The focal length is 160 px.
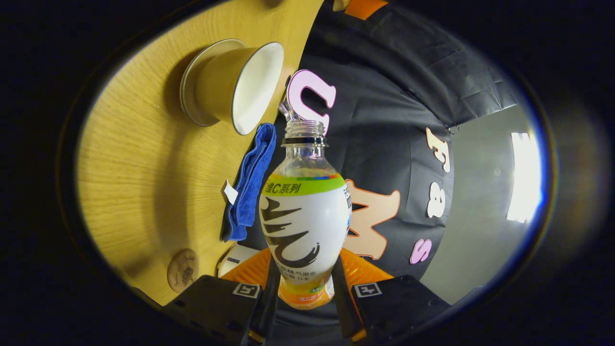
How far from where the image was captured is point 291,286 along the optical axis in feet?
0.34

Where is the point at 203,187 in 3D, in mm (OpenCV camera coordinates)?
(-177, 20, 219)

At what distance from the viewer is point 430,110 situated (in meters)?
0.70

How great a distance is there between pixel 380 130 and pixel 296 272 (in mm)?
822

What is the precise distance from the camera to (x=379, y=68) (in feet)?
1.99

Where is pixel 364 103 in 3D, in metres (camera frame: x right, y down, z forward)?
(0.295, -0.436, 0.690)

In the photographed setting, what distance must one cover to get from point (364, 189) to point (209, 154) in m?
0.66

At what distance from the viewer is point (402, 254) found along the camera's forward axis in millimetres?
689

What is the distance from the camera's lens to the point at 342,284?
0.08m

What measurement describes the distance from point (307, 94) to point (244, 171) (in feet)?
1.83

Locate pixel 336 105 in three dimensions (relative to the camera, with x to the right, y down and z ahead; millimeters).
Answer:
(142, -403, 693)

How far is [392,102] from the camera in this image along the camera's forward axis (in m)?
0.69

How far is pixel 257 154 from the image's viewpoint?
1.277 feet

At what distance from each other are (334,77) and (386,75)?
0.33 metres

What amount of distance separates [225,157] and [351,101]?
69.6 centimetres

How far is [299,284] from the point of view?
0.10 meters

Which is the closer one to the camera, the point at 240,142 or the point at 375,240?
the point at 240,142

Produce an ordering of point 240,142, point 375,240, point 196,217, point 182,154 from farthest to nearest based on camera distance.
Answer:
point 375,240 → point 240,142 → point 196,217 → point 182,154

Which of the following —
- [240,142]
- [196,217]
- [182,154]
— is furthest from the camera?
[240,142]

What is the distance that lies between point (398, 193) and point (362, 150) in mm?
310

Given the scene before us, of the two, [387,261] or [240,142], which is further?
[387,261]

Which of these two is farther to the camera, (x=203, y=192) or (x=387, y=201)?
(x=387, y=201)

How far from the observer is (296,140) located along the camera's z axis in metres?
0.10
